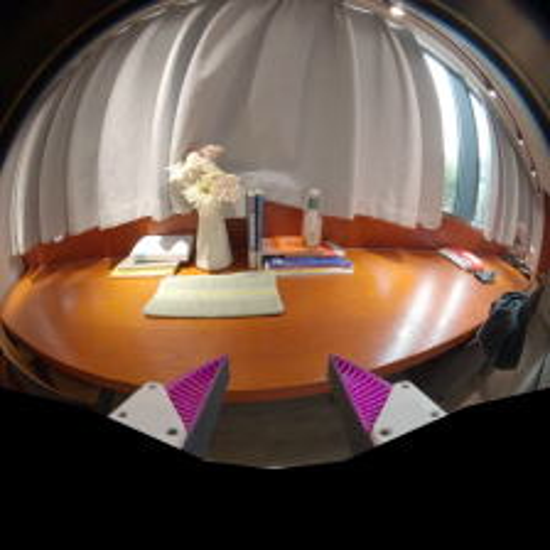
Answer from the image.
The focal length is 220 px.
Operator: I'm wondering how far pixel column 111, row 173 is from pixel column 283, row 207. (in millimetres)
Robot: The distance is about 668 mm.
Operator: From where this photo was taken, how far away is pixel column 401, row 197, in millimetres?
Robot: I'd estimate 688 mm.
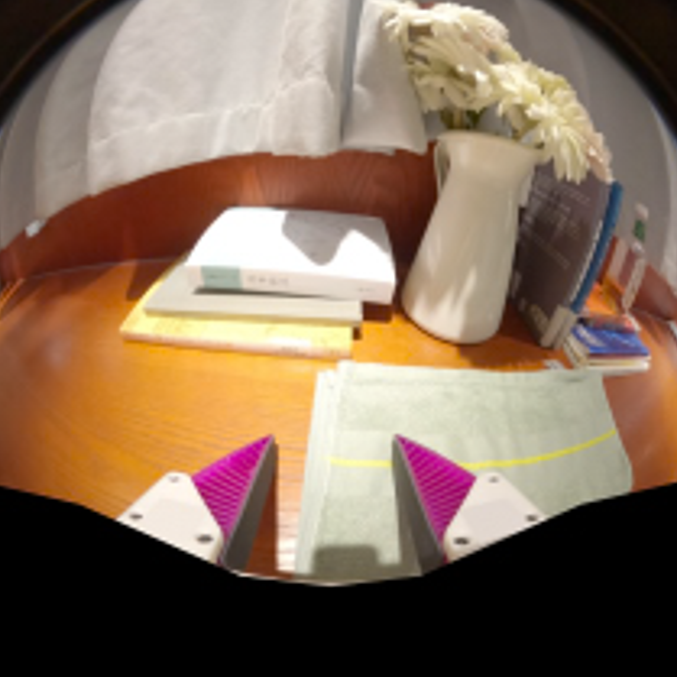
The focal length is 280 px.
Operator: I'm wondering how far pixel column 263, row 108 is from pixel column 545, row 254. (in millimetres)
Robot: The distance is about 406 mm.
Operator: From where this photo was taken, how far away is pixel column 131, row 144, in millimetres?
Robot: I'd estimate 177 mm.
